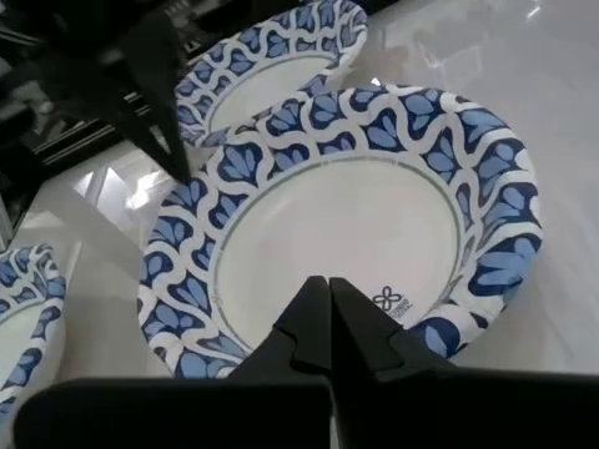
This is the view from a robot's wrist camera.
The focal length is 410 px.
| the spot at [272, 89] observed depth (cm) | 35.9 |
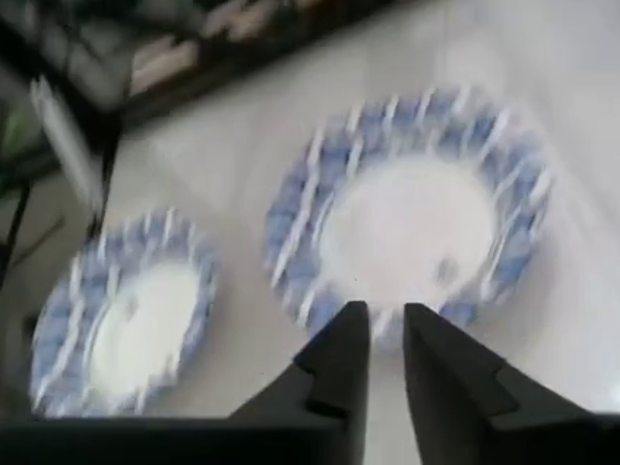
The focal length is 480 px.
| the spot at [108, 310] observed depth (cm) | 44.1 |
